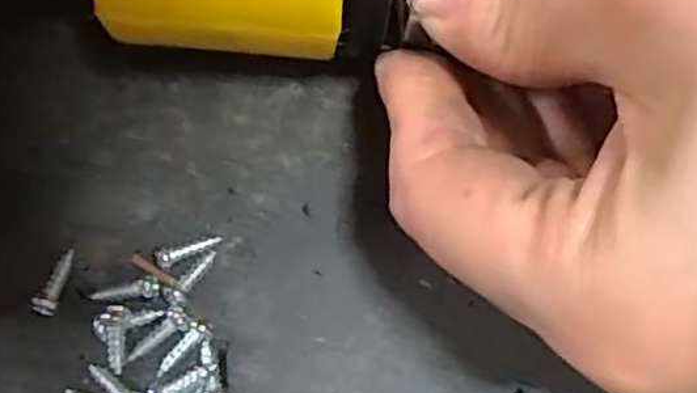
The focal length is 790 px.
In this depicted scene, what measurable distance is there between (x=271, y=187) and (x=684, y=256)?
3.70 inches

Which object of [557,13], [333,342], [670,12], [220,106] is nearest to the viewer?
[670,12]

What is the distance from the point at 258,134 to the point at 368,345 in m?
0.053

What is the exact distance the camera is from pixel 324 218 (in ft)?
0.544

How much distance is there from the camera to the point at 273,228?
6.51 inches

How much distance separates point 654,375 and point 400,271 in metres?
0.068

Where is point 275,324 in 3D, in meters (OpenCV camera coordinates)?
(-0.015, 0.026, 0.157)

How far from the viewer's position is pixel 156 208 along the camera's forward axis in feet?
0.550

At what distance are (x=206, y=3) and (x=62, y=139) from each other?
55 millimetres

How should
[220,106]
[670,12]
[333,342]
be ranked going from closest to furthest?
[670,12], [333,342], [220,106]

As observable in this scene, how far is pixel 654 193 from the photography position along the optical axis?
98mm

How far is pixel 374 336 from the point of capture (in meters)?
0.156

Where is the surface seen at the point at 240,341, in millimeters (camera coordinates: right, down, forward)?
(-22, 29, 155)

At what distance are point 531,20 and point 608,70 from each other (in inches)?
0.67

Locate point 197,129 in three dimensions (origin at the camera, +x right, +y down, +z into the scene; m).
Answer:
(-0.034, -0.015, 0.175)

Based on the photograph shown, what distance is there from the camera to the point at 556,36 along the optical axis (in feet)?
0.403

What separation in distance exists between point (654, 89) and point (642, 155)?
0.40 inches

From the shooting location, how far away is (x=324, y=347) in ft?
0.508

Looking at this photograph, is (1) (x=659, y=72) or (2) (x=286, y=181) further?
(2) (x=286, y=181)

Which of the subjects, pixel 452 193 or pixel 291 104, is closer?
pixel 452 193

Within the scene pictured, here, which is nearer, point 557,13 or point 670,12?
point 670,12

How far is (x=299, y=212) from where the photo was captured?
0.166 metres

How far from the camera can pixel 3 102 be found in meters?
0.187
